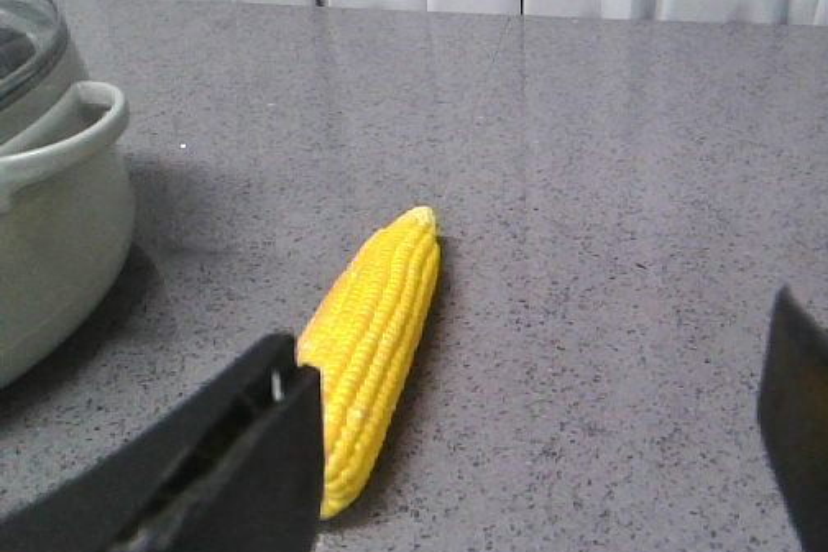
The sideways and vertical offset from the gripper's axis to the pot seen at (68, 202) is 20.7 cm to the left and 7.4 cm down.
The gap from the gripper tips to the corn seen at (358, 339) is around 24.0 cm.
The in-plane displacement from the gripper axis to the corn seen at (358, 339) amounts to 7.3 cm to the left and 11.9 cm down.
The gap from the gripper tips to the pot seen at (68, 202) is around 32.2 cm.
